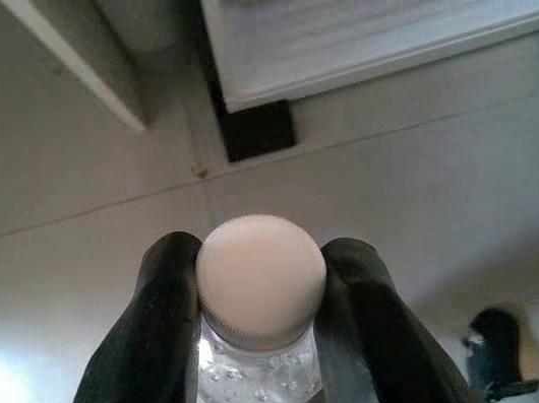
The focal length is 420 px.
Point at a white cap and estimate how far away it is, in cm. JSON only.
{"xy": [260, 266], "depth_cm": 8.7}
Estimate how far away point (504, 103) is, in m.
0.66
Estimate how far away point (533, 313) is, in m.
0.66
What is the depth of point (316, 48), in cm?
59.9
